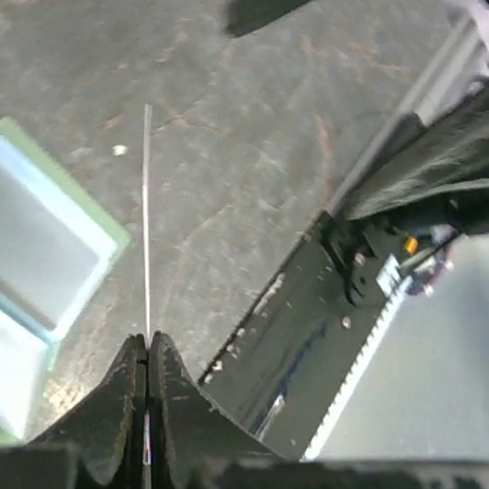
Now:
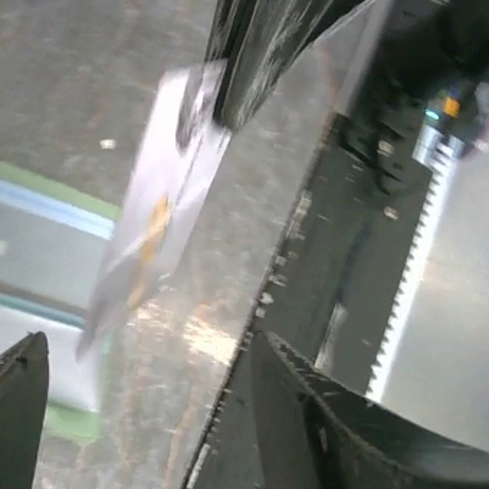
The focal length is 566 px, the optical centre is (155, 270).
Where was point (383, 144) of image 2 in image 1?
[359, 256]
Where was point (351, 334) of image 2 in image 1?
[283, 429]
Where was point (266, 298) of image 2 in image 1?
[218, 366]
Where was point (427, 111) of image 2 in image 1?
[395, 242]
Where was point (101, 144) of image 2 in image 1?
[114, 148]
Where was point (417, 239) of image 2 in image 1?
[360, 357]
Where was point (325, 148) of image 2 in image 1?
[307, 239]
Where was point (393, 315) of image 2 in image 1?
[322, 423]
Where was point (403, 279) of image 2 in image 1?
[339, 391]
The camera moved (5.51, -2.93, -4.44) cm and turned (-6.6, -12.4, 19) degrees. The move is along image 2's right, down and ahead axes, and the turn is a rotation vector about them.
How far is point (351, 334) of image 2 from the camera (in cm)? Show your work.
Same point in image 1: (283, 429)
Lens distortion: small
With the camera's turn undone = (283, 429) rotated by (6.6, 12.4, -19) degrees = (453, 298)
Shift in x = 453 - 351 = 102 px
Pixels from centre = 453 - 155 = 298 px
Depth = (focal length × move right - pixels from centre × move ahead) / shift = (566 × 5.51 - 298 × (-4.44)) / 102 = (3118.66 - (-1323.12)) / 102 = 4441.78 / 102 = 43.5 cm
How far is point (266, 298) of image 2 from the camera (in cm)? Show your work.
Same point in image 1: (218, 366)
Lens distortion: small
With the camera's turn undone = (218, 366) rotated by (6.6, 12.4, -19) degrees = (362, 257)
Shift in x = 362 - 266 = 96 px
Pixels from centre = 362 - 155 = 207 px
Depth = (focal length × move right - pixels from centre × move ahead) / shift = (566 × 5.51 - 207 × (-4.44)) / 96 = (3118.66 - (-919.08)) / 96 = 4037.74 / 96 = 42.1 cm
